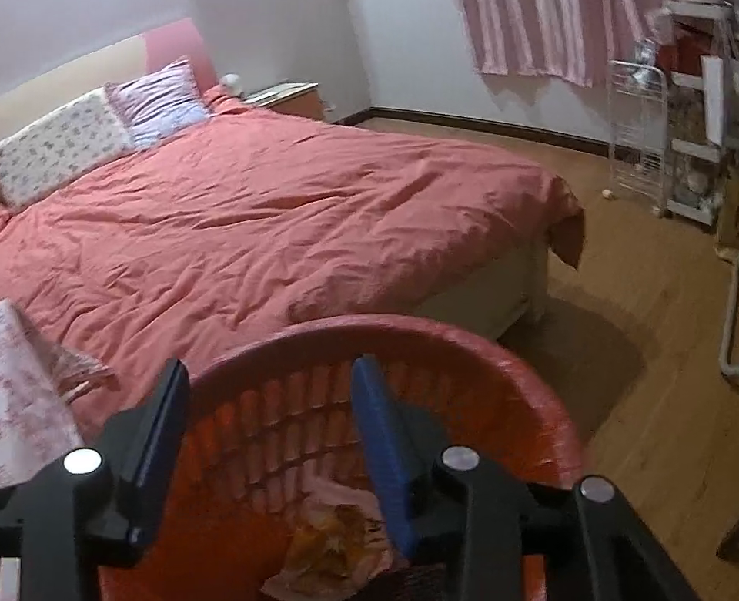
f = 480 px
the point at (75, 28) depth	69.4 inches
d_depth(the point at (568, 319), the red basket at (543, 411))	41.9 inches
est. distance the yellowish wrapper at (337, 548) to the point at (255, 590)	3.3 inches
camera-to-yellowish wrapper at (337, 548) distance	14.5 inches
farther from camera (the point at (255, 590) vs the point at (416, 469))	The point at (255, 590)
farther target (the point at (252, 457), the point at (586, 174))	The point at (586, 174)
the point at (577, 394) camera depth	43.2 inches
